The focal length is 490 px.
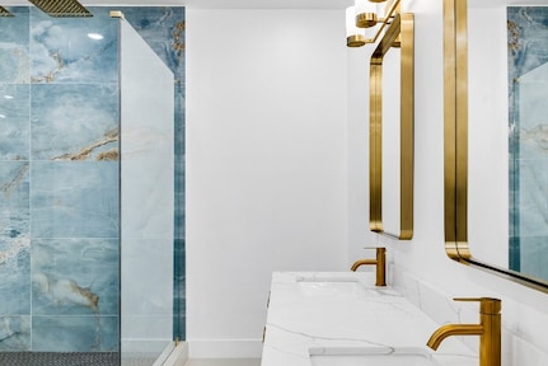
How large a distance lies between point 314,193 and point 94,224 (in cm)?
148

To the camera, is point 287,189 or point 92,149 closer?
point 92,149

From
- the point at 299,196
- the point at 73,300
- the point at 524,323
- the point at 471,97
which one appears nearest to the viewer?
the point at 524,323

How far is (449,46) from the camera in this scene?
50.5 inches

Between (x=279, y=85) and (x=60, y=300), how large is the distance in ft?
6.57

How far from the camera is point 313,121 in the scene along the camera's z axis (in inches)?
140

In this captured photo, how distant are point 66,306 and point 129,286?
769 millimetres

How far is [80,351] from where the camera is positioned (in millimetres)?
3013

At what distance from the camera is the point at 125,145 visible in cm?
242

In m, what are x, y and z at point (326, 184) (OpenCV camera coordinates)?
(0.38, 0.01, 3.55)

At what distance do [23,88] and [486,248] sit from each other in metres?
2.96

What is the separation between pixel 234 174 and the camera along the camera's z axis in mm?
3557

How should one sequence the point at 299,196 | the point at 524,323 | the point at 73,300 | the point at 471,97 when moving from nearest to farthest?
the point at 524,323, the point at 471,97, the point at 73,300, the point at 299,196

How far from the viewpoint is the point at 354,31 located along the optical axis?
228cm

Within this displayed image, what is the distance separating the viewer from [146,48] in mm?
2776

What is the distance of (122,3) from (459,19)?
288cm

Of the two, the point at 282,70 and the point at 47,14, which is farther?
the point at 282,70

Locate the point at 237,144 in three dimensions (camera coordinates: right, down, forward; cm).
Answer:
(-26, -28, 356)

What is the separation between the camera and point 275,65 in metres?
3.58

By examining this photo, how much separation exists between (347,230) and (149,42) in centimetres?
193

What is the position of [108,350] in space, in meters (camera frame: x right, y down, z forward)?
(-0.96, 0.98, 2.91)

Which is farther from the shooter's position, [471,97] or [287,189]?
[287,189]

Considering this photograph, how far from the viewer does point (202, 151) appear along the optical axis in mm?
3557
